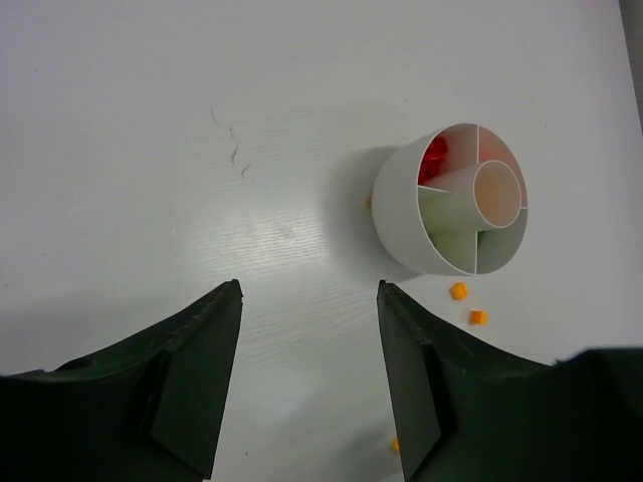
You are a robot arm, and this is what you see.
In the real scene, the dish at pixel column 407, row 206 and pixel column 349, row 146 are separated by 110 mm, point to point.
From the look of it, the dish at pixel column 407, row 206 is 354 mm from the camera.
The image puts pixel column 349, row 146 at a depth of 423 mm.
